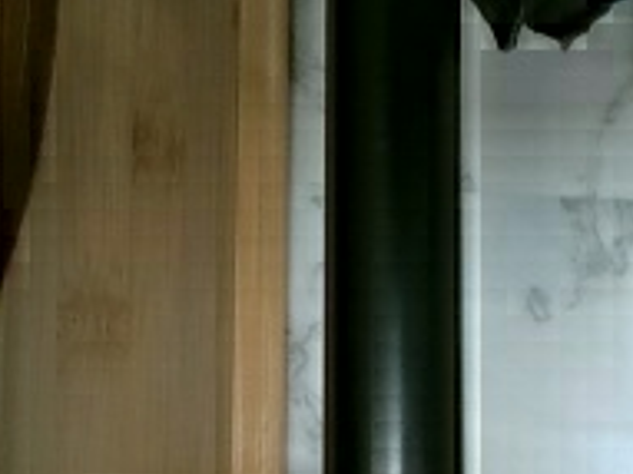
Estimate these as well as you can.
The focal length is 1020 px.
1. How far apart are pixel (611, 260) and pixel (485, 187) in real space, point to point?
Just about 30 mm.
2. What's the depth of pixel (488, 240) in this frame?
Approximately 220 mm.
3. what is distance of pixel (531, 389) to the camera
214 mm or so.
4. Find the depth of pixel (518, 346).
That's 216 mm.
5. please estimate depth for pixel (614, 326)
Roughly 210 mm.
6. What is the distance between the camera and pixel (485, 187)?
That's 221 mm.
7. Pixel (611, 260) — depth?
Depth: 212 mm.
